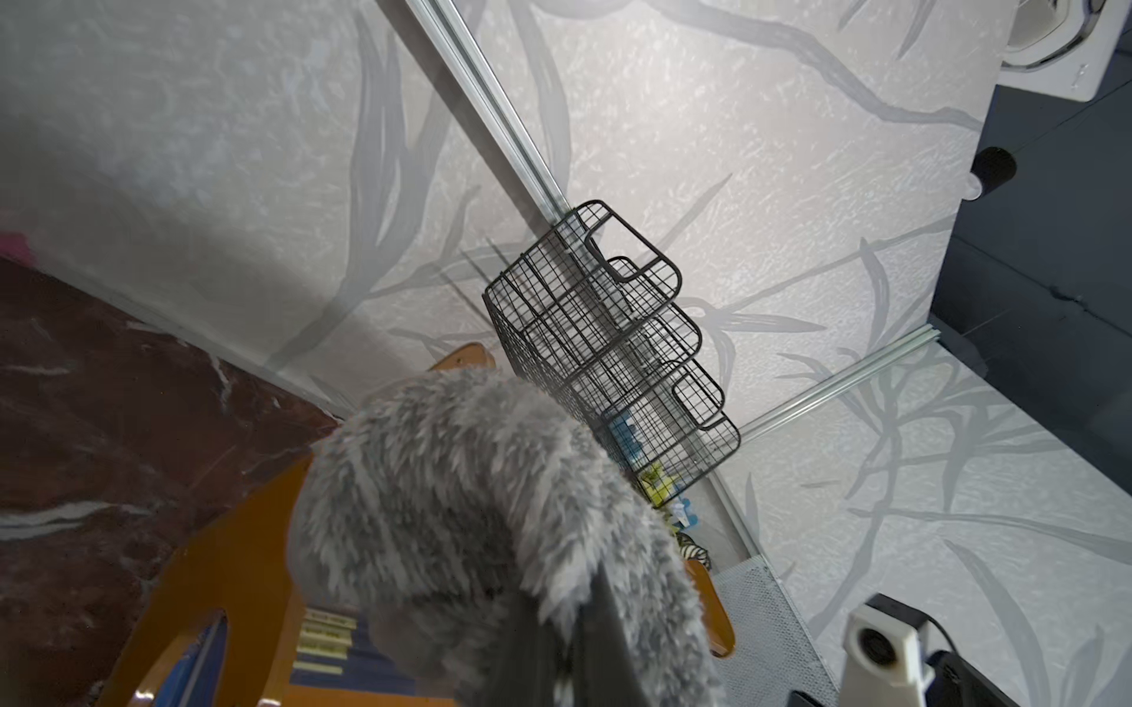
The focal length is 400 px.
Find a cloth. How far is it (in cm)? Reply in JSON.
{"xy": [466, 489], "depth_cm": 9.0}
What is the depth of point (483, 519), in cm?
9.0
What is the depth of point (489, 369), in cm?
10.5
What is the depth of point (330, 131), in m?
0.356
